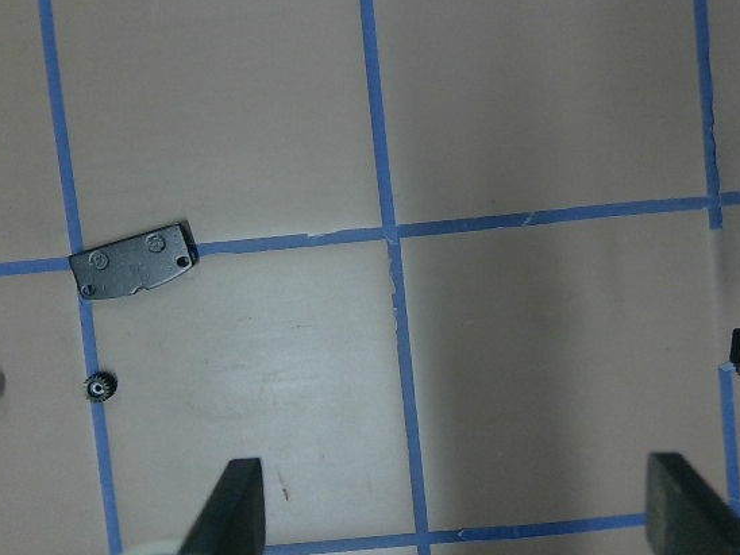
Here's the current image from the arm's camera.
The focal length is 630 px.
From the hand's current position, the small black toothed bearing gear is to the left.
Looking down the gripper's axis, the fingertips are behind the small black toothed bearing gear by 307 millimeters.
